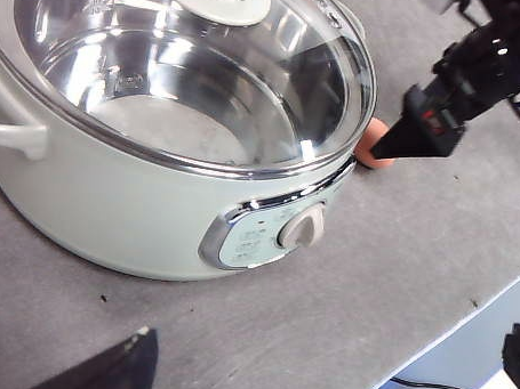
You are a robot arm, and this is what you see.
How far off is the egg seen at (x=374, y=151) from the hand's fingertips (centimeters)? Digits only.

38.7

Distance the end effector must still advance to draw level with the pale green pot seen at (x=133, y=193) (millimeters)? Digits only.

147

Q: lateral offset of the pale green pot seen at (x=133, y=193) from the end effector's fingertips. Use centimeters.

left: 10.5

